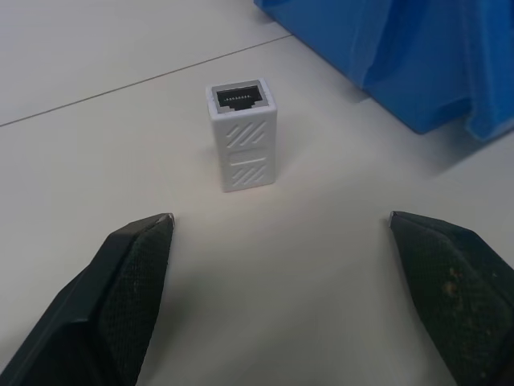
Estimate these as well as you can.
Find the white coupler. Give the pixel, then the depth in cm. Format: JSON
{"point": [242, 134], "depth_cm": 9.7}
